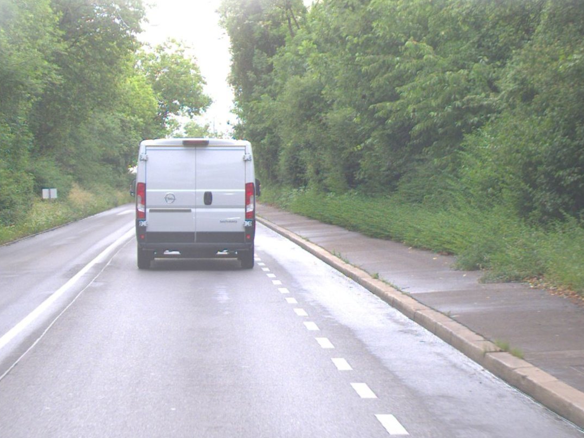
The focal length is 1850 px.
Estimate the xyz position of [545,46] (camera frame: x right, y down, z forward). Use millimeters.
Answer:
(3974, -2691, 29219)

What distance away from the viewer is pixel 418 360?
55.1ft

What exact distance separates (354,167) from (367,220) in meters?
15.7

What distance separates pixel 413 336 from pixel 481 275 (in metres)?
7.61

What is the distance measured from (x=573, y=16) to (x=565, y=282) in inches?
395

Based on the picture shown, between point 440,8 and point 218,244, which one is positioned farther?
point 440,8

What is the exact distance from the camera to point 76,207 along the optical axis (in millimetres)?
77024

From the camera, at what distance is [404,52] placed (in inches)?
1664

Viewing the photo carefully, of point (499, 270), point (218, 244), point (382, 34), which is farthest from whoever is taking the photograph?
point (382, 34)

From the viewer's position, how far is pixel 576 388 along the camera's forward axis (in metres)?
13.5

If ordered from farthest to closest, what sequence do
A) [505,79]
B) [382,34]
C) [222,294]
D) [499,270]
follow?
[382,34] > [505,79] > [499,270] > [222,294]

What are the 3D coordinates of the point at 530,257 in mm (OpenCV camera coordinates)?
(3174, 518, 24818)

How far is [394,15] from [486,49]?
21.7 feet

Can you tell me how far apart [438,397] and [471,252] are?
16.3m

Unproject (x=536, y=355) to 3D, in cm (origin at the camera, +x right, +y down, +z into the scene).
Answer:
(200, 111, 1534)

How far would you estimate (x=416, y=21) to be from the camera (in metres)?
39.6

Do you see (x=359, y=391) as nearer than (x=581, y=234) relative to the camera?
Yes

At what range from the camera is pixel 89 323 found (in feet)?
66.2

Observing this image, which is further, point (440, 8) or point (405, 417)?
point (440, 8)

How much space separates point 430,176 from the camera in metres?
42.0

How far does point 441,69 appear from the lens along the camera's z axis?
3836 cm

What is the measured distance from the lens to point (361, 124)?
51528 millimetres

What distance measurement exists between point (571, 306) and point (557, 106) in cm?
844
